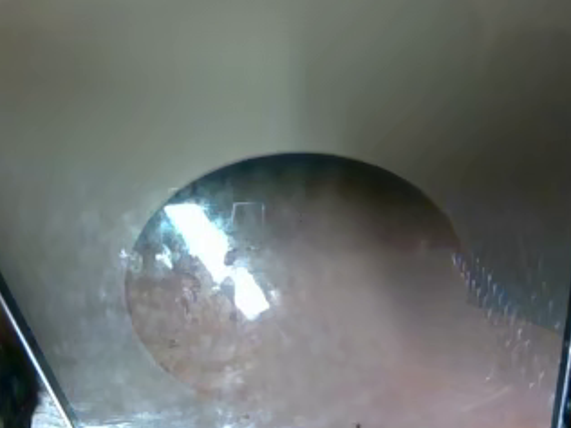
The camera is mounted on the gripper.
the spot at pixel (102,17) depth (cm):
6
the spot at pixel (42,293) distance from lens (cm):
8
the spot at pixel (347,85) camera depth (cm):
6
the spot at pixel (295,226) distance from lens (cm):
7
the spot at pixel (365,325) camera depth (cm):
8
